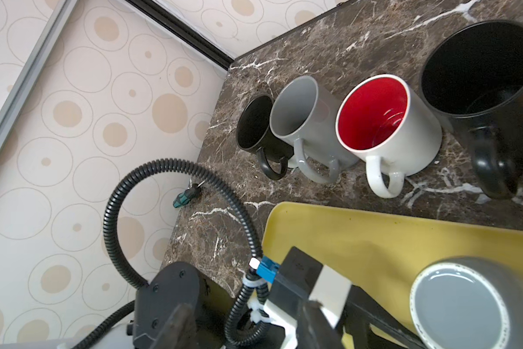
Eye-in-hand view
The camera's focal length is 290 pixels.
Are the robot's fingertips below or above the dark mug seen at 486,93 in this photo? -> below
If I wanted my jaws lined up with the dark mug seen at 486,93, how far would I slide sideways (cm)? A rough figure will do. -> right 24
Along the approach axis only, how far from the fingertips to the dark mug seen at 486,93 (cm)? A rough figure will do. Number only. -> 22
